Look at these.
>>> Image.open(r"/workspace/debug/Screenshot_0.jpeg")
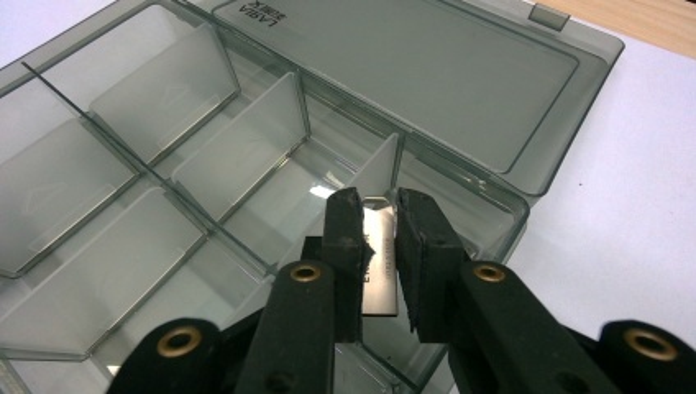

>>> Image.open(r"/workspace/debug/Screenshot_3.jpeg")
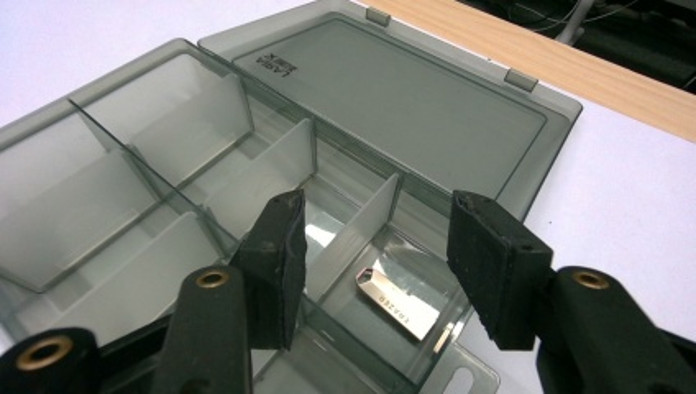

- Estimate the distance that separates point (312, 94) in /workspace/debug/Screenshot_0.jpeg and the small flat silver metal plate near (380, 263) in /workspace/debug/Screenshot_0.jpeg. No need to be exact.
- 0.09 meters
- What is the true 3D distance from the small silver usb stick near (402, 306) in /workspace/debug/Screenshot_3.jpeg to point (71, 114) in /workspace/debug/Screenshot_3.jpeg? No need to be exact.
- 0.18 meters
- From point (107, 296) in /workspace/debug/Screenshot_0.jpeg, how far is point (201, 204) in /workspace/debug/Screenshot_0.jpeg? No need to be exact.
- 0.04 meters
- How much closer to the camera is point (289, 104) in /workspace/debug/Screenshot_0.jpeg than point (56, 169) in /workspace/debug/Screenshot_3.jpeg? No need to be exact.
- 0.03 meters
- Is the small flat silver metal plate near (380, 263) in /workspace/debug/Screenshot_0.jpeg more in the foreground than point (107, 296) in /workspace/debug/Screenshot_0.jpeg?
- Yep
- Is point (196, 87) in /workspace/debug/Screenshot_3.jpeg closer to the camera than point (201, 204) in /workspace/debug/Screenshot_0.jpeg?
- Nope
